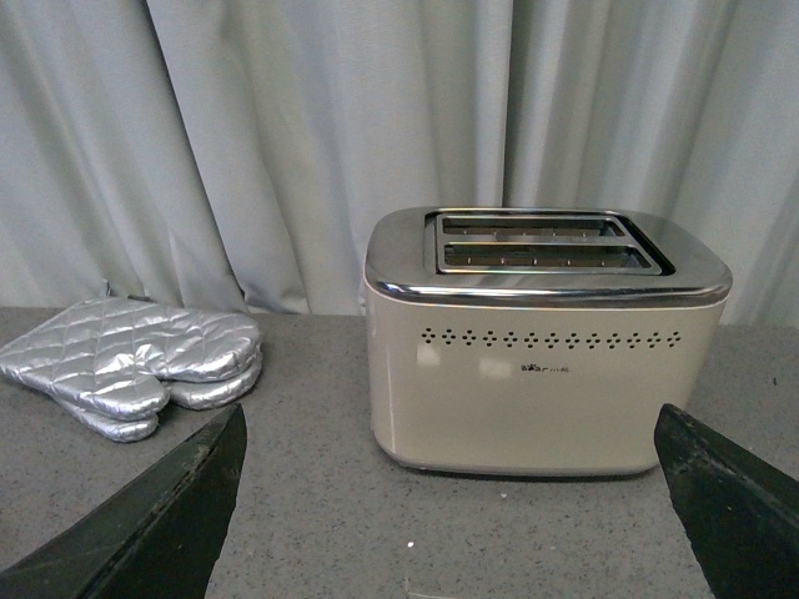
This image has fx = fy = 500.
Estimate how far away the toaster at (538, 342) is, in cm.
33.9
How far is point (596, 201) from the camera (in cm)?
56.6
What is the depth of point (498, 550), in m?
0.351
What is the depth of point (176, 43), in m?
0.450
